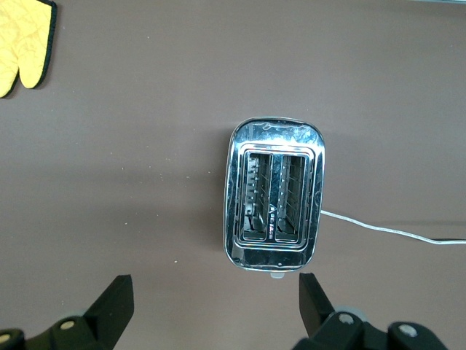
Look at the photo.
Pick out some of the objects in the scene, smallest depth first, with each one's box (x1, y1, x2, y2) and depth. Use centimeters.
- silver metal toaster: [224, 117, 325, 273]; 44.1 cm
- yellow oven mitt: [0, 0, 57, 97]; 57.2 cm

